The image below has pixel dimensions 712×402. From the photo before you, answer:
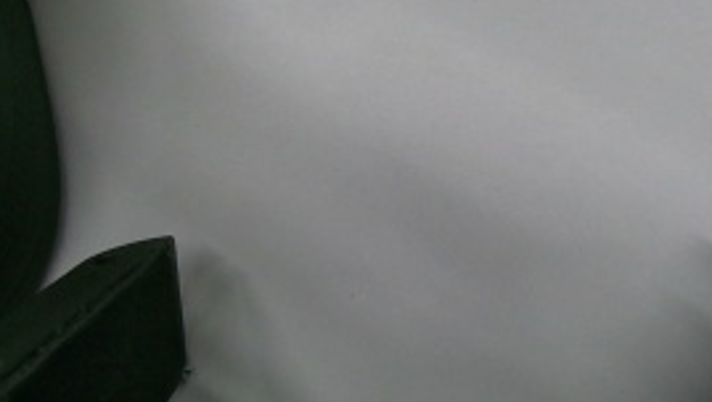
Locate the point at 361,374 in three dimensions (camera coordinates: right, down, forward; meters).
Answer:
(0.001, 0.034, 0.111)

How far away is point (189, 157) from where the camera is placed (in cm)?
13.4

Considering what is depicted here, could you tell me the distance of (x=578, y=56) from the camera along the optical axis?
0.135 metres

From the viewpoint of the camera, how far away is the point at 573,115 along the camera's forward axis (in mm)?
129

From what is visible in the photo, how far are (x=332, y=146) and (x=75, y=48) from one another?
0.236 feet

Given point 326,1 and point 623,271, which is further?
point 326,1

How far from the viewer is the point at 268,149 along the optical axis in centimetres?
13.2

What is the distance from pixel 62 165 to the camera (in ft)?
0.448

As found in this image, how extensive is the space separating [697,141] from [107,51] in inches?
5.58

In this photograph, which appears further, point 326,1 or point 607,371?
point 326,1

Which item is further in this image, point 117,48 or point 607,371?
point 117,48

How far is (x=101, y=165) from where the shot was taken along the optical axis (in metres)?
0.136

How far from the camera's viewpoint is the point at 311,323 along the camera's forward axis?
0.380 feet

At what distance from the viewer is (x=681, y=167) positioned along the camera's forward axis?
0.393 feet

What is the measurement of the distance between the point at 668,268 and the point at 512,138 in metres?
0.043

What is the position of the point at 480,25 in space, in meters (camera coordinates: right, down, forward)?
(0.031, -0.044, 0.141)

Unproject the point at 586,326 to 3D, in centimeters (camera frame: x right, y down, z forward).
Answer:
(4.5, 2.5, 10.9)

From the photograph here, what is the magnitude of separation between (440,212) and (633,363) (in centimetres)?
4.8

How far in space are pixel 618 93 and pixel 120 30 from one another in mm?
123

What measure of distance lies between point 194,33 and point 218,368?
0.087m

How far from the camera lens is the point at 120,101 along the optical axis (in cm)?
14.2
